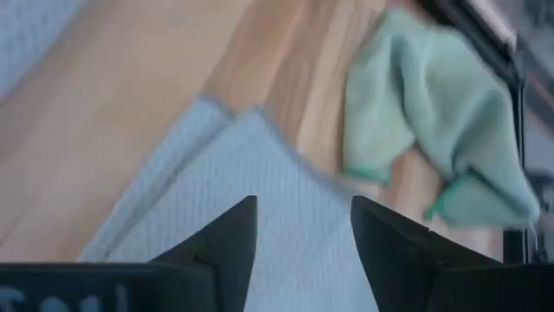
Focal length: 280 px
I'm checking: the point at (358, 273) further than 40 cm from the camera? no
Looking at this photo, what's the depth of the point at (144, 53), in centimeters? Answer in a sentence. The point at (144, 53) has a depth from the camera of 17.6 cm.
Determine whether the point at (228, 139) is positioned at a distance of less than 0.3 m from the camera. yes
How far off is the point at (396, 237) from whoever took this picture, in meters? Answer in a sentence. The z-distance from the camera to the point at (396, 237) is 0.072 m.
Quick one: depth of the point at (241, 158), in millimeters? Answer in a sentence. The distance from the camera to the point at (241, 158) is 195 mm.
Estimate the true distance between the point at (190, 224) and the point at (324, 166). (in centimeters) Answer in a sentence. The point at (190, 224) and the point at (324, 166) sit about 11.4 cm from each other.
